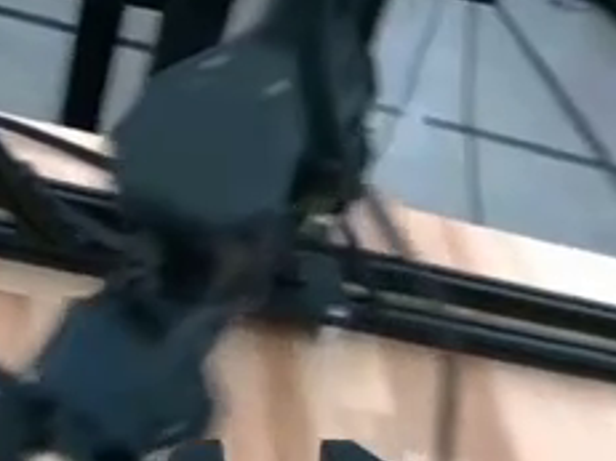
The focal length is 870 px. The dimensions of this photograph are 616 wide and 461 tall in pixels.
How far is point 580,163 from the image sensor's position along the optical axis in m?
3.415

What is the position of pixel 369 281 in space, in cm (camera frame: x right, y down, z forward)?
(4.2, 3.7, 62.7)

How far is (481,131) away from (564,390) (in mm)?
2768

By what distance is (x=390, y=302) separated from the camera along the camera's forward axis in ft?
2.082

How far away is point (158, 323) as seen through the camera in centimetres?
32.0

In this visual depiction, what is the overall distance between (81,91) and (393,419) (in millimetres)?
967

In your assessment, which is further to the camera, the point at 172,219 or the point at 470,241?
the point at 470,241

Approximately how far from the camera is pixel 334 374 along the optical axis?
567mm

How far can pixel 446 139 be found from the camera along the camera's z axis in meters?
3.208

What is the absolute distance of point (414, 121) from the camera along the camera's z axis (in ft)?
10.601

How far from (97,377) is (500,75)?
3.729 m

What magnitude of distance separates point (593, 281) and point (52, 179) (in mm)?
464

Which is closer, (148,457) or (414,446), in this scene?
(148,457)

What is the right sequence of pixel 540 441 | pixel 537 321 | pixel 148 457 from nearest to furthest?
pixel 148 457
pixel 540 441
pixel 537 321

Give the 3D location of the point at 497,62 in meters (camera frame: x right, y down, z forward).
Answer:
(0.797, -0.711, 3.981)

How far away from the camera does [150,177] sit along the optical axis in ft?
0.939

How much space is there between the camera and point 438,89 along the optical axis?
3526 millimetres

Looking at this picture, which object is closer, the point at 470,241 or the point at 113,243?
the point at 113,243

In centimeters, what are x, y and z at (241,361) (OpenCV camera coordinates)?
(-4.3, 8.3, 54.4)

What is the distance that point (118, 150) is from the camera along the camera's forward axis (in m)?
0.288

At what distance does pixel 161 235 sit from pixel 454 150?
2.908 meters

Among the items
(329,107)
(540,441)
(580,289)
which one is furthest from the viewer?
(580,289)

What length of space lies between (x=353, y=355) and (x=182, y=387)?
0.944 ft
